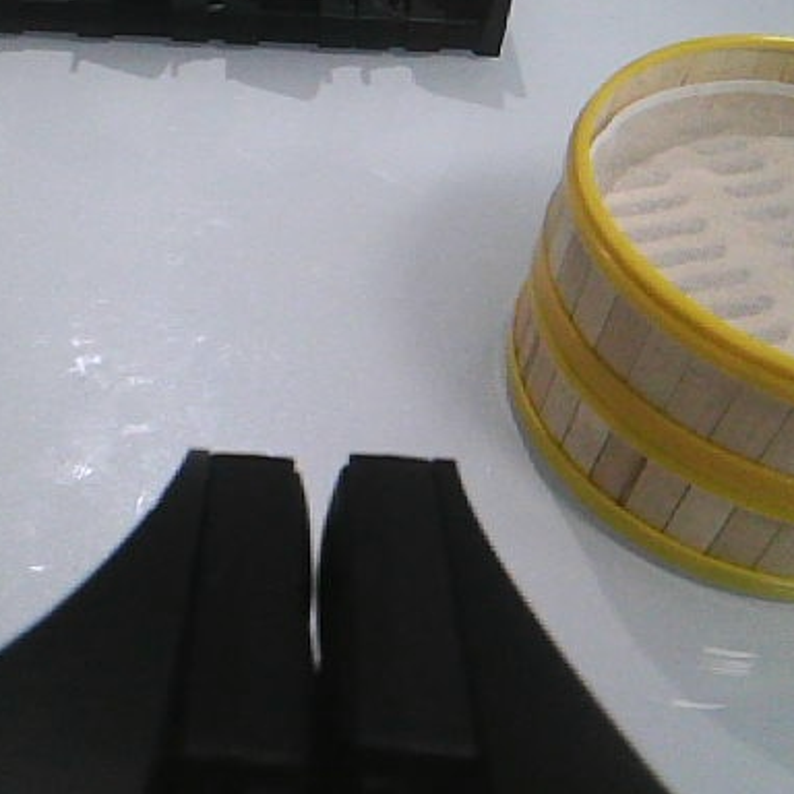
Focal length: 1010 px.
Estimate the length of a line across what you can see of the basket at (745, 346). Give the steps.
Real size ≈ 24.5 cm
Opposite edges: (744, 38), (744, 590)
Size in the image = 590 - 38 = 552 px
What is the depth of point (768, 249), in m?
0.430
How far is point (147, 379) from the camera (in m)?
0.474
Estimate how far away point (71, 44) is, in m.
0.650
